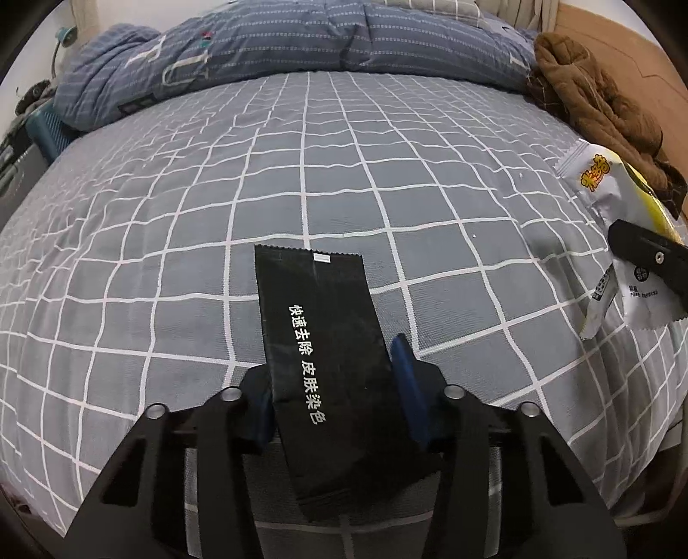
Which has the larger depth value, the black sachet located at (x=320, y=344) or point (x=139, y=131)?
point (x=139, y=131)
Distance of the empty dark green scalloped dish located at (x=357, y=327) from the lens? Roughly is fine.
no empty dark green scalloped dish visible
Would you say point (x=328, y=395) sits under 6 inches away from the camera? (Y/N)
Y
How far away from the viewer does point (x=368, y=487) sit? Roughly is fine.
3 inches
